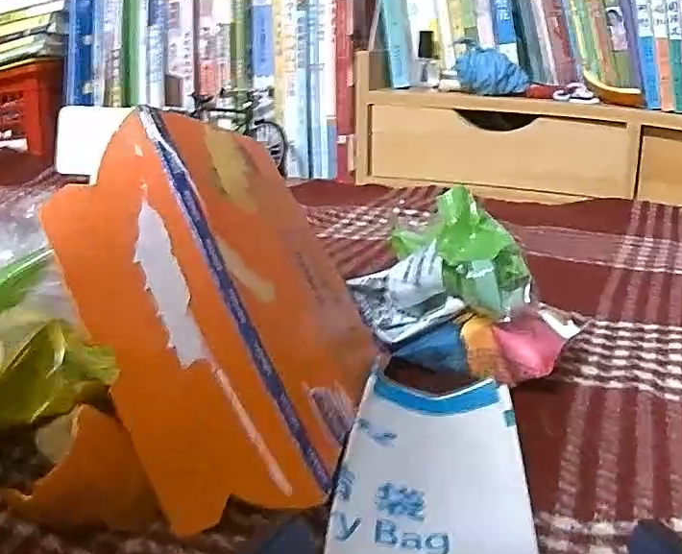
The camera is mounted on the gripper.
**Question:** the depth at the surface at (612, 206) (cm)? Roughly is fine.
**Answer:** Roughly 55cm

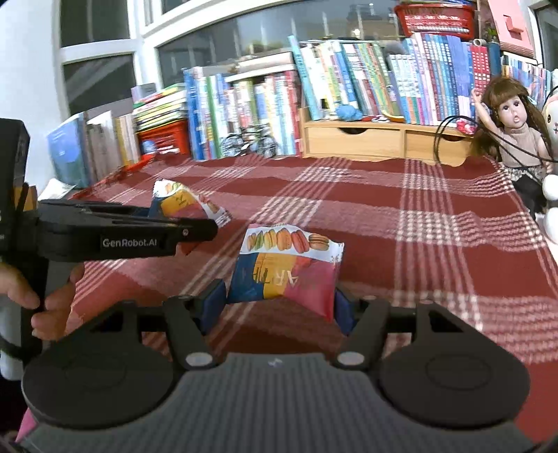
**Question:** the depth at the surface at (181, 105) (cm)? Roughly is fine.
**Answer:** Roughly 70cm

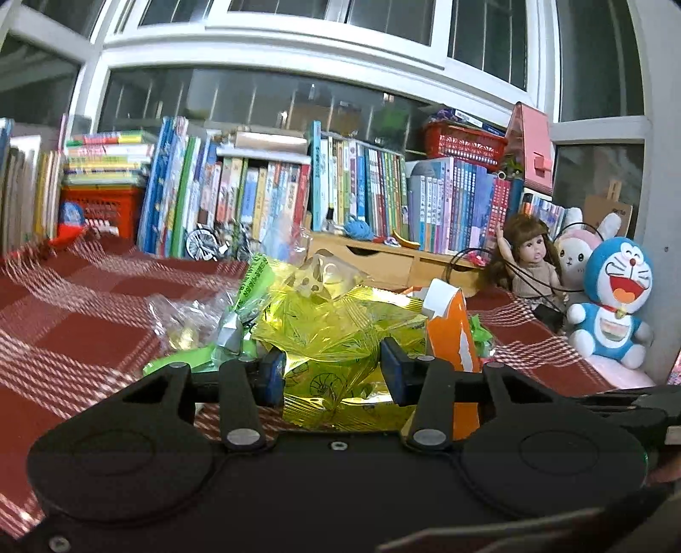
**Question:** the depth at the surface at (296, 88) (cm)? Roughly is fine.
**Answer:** Roughly 83cm

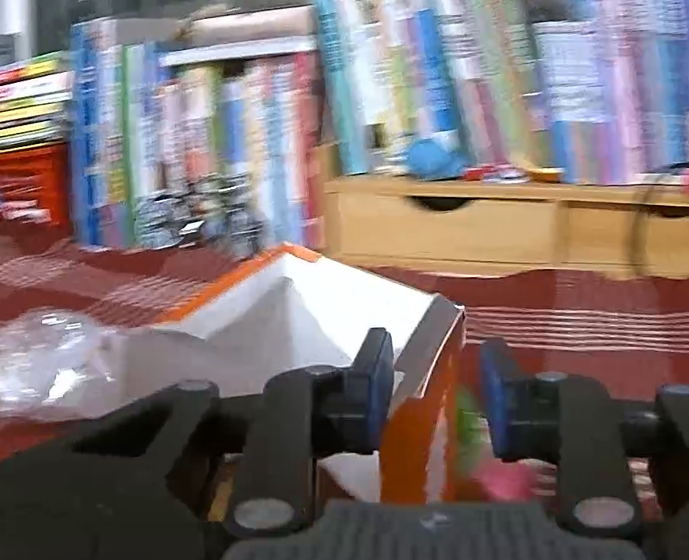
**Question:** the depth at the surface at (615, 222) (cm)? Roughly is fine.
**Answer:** Roughly 54cm

